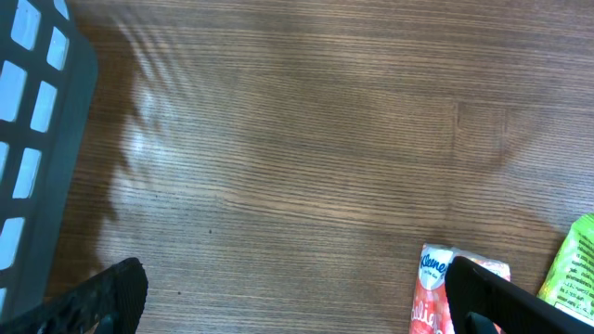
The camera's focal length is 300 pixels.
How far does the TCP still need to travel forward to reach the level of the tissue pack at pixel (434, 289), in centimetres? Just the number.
5.5

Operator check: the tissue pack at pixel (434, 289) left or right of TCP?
right

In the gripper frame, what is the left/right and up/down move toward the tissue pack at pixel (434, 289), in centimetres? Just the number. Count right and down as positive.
(8.0, 6.9)

